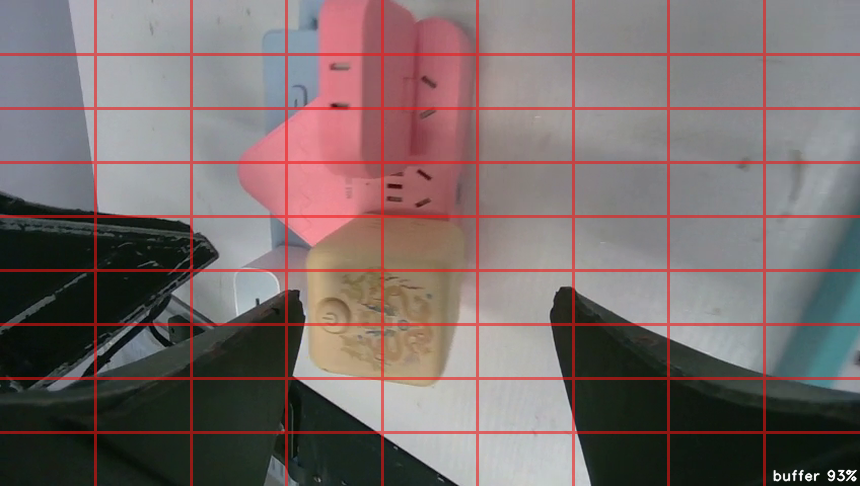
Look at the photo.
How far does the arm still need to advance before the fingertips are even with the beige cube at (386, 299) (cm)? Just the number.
0.9
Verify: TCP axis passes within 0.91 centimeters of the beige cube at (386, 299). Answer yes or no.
no
